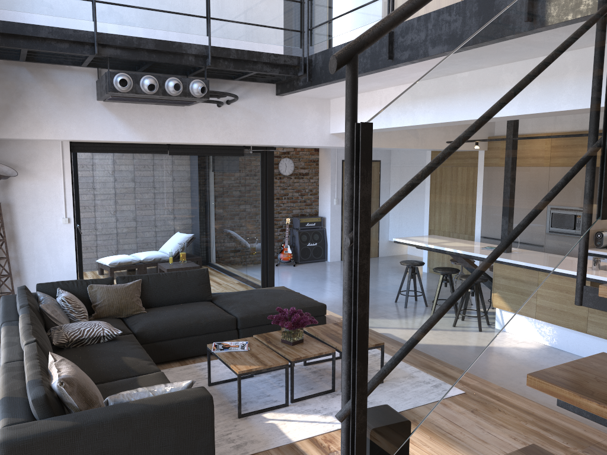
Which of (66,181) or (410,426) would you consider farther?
(66,181)

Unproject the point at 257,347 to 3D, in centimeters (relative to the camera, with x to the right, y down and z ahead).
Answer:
(-36, 89, 417)

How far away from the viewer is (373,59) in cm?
484

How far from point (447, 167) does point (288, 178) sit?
9.81 metres

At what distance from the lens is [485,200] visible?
3.89ft

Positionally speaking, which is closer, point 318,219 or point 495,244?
point 495,244

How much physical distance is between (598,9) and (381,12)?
12.0 ft

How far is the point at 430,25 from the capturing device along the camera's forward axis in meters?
4.18

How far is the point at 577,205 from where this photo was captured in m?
1.36

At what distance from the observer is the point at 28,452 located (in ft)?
7.73

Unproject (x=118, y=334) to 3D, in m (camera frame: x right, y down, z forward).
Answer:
(-1.48, 0.79, 4.22)

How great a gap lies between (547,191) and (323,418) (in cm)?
285

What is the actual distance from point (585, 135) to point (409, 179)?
1.92 ft

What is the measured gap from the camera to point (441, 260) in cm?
114

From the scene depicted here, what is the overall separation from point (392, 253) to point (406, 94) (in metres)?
0.32

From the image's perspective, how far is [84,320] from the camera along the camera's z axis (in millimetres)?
4569

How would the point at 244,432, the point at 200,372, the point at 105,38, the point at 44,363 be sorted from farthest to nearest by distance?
the point at 105,38, the point at 200,372, the point at 244,432, the point at 44,363

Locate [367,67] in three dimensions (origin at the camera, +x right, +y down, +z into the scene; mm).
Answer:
(597, -1579, 4926)

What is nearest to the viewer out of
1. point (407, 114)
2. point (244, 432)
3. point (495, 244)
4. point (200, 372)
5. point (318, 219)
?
point (407, 114)

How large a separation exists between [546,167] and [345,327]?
647 millimetres

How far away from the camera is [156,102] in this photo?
18.4ft

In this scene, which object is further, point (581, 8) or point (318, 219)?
point (318, 219)

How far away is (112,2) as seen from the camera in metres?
4.85
